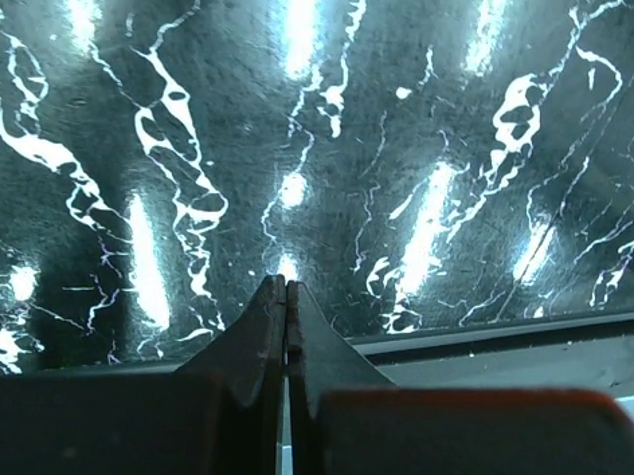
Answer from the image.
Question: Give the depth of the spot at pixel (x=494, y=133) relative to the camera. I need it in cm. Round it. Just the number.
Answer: 26

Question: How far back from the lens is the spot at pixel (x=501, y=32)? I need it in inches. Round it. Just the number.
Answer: 9

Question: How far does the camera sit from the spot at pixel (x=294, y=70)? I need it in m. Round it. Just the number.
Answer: 0.21

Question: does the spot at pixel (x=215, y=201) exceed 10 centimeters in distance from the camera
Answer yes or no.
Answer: yes

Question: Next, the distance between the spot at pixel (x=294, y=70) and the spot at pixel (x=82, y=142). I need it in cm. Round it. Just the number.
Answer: 10

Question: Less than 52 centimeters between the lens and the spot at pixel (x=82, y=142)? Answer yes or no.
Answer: yes

